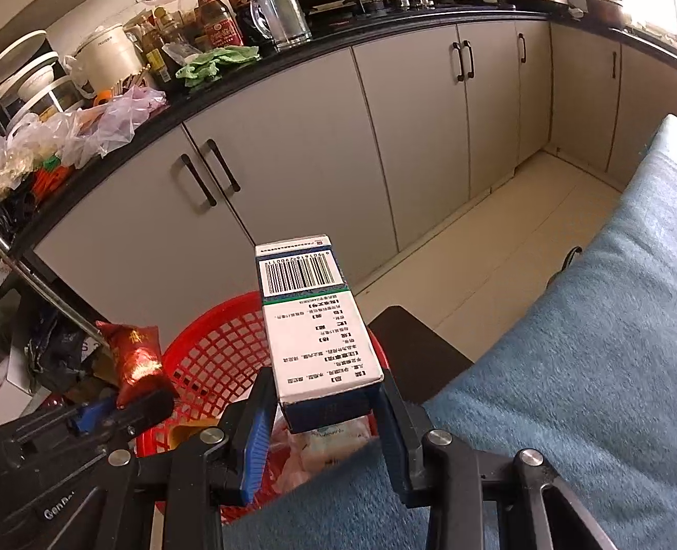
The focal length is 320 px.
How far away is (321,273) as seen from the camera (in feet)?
0.423

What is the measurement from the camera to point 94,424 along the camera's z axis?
13.3cm

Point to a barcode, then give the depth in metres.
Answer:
(299, 273), 0.128 metres

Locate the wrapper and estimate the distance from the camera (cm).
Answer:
[135, 356], 15.6 cm

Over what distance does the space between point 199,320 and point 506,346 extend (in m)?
0.242

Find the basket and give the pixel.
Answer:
(220, 346)

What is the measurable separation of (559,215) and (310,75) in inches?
42.42

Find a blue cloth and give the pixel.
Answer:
[610,351]

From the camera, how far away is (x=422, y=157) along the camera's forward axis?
2.835ft

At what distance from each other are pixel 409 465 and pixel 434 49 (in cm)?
91.9

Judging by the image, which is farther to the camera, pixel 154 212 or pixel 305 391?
pixel 154 212

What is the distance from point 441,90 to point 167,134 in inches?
28.26

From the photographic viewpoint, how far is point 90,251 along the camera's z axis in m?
0.480

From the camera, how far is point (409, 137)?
795 mm

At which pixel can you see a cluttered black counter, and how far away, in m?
(168, 114), 0.445 m

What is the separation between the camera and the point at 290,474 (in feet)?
0.665

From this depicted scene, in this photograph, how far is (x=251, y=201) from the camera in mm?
651

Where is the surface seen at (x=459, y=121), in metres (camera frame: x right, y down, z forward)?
(0.387, -0.491, 0.865)

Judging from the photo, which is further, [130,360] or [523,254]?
[523,254]

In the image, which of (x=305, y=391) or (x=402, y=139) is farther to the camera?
(x=402, y=139)

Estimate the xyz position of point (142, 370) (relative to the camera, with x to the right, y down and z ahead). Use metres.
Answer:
(-0.115, 0.055, 0.154)

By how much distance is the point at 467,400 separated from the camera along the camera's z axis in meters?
0.105
